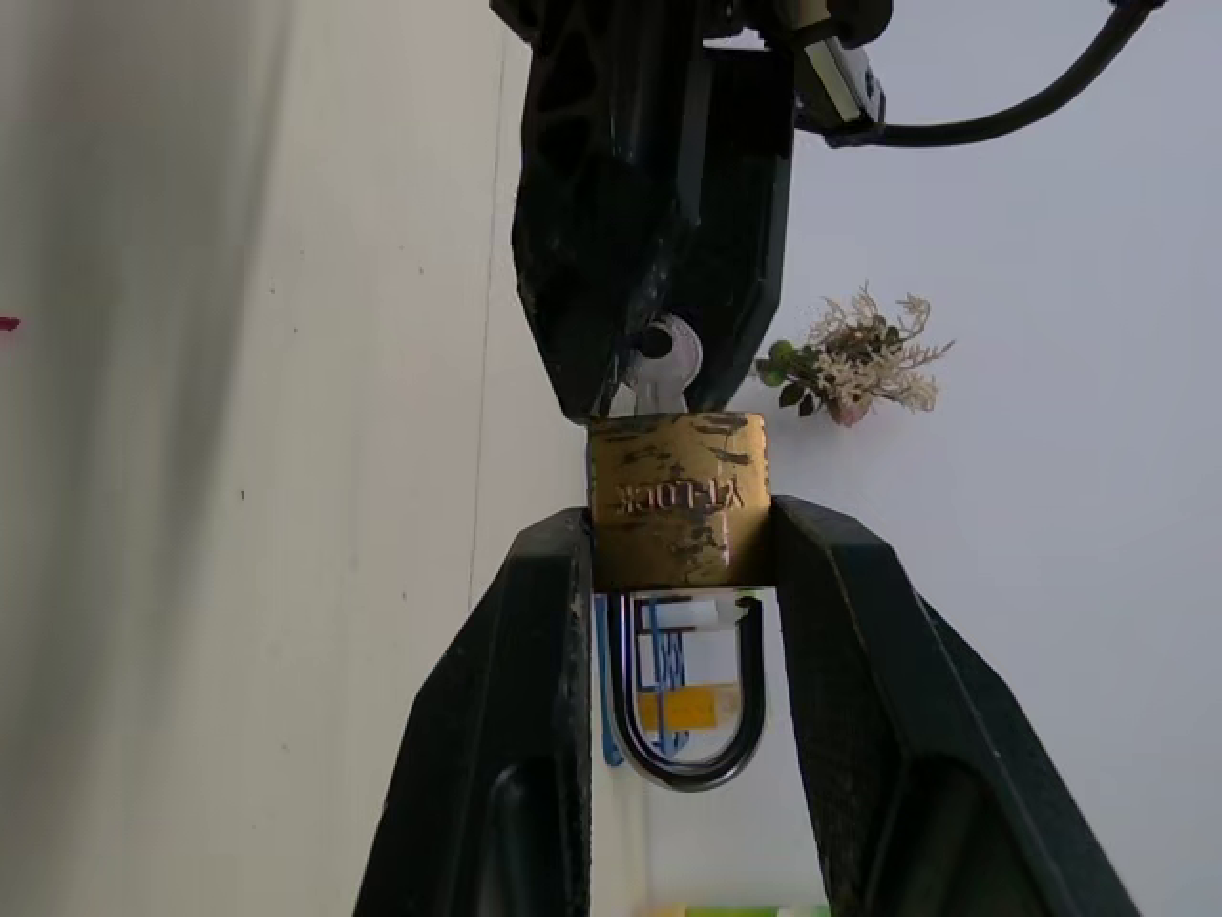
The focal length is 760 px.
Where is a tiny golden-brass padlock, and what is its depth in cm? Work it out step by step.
Pixel: (680, 501)
Opposite edges: (590, 505), (770, 498)
Size in pixels = √((770 - 590)² + (505 - 498)²) = 180 px
Actual size ≈ 2.4 cm
Distance from the camera = focal length · actual size / size in pixels = 760 · 2.4 / 180 = 10.1 cm
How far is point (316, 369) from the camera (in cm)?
25.0
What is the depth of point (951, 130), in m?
0.16
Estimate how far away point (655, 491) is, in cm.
9.8
